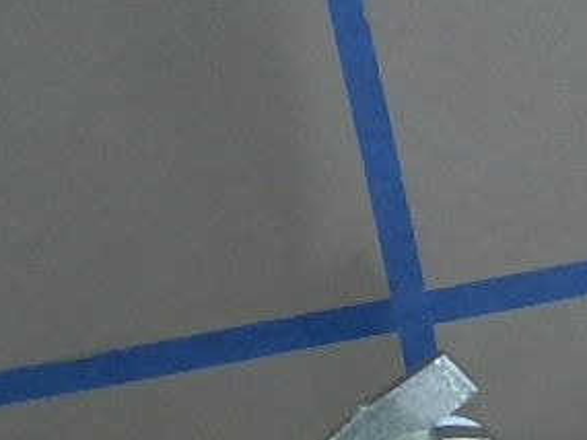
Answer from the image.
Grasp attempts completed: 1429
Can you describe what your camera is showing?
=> Two strips of blue tape cross on a plain grey-brown surface, with part of a silvery piece, likely my gripper, at the bottom edge.
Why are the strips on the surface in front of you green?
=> They aren't green; the strips are blue.
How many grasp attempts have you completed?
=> I have completed 1429 grasp attempts.
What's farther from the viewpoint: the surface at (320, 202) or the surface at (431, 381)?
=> The surface at (320, 202).
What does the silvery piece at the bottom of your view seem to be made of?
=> Bare metal
